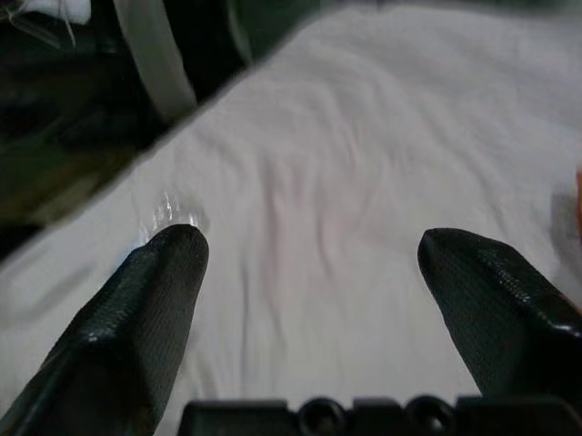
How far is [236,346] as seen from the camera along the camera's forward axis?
298 mm

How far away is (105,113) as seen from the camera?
81.4 cm

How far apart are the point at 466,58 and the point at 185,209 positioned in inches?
18.69

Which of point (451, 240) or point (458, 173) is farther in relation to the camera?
point (458, 173)

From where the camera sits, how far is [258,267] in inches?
13.68

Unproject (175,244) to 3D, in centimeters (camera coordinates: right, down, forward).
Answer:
(-2.6, 0.7, 8.4)

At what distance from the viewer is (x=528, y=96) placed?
1.531ft

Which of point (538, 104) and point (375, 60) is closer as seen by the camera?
point (538, 104)

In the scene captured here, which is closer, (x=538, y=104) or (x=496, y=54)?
(x=538, y=104)

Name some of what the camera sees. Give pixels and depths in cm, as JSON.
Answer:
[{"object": "bottle", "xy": [168, 213], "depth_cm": 41.6}]

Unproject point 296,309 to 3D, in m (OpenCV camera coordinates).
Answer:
(0.004, 0.081, 0.311)

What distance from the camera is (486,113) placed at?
0.456 metres

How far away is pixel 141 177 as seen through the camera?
477 millimetres

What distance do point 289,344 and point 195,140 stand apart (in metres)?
0.327

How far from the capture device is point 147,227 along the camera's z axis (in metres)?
0.405

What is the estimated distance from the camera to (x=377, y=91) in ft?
1.729

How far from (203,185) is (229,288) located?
154 mm
